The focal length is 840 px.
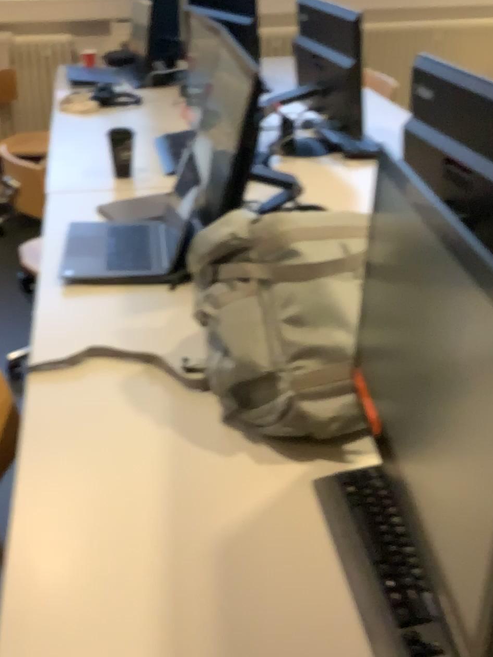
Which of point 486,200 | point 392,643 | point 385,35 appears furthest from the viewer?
point 385,35

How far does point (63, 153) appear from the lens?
9.05 feet

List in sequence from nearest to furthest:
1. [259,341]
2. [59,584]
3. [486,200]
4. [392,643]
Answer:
[392,643]
[59,584]
[259,341]
[486,200]

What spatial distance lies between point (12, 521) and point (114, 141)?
5.55 feet

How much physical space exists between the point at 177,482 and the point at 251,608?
26cm

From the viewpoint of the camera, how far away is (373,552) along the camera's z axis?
3.55 ft

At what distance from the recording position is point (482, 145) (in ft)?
5.19

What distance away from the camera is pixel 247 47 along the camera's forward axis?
12.7ft

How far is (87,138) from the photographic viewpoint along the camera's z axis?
2.88 metres

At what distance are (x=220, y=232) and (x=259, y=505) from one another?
18.5 inches

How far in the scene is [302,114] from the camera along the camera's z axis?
10.6 ft

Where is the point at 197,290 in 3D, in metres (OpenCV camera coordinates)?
(-0.08, -0.06, 1.44)

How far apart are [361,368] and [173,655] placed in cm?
54

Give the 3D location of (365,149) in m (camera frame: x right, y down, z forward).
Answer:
(0.37, -0.56, 2.65)

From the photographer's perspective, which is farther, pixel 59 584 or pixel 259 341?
pixel 259 341

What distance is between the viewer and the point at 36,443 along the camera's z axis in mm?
1322

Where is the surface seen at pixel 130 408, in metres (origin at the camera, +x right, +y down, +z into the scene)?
(-0.20, 0.13, 1.42)

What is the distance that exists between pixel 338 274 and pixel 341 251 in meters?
0.04

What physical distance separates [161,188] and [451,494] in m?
1.88

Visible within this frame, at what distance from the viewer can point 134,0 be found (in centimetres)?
455

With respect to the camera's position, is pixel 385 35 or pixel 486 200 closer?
pixel 486 200

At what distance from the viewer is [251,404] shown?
1.33 m

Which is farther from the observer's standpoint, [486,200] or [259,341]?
[486,200]
